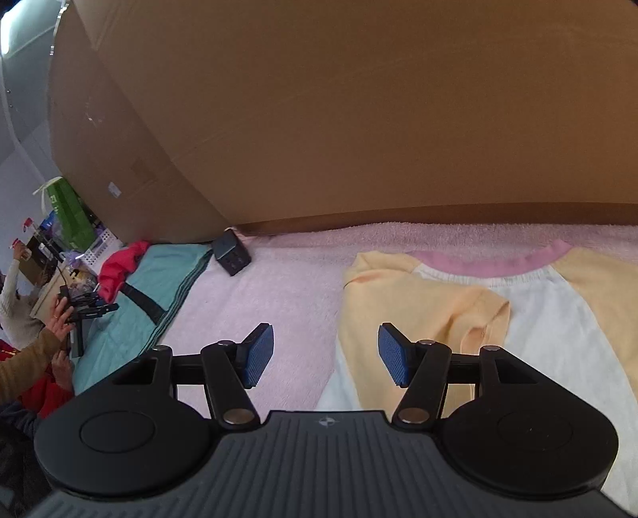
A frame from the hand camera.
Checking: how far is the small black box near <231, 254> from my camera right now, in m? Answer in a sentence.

The estimated depth of the small black box near <231, 254> from the camera is 0.396 m.

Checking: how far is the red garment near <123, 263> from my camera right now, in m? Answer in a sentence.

The estimated depth of the red garment near <123, 263> from the camera is 0.743 m.

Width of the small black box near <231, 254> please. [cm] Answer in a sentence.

For the small black box near <231, 254>, the width is 4.3 cm.

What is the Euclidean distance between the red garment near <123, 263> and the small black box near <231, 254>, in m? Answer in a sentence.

The direct distance between the red garment near <123, 263> and the small black box near <231, 254> works out to 0.592 m.

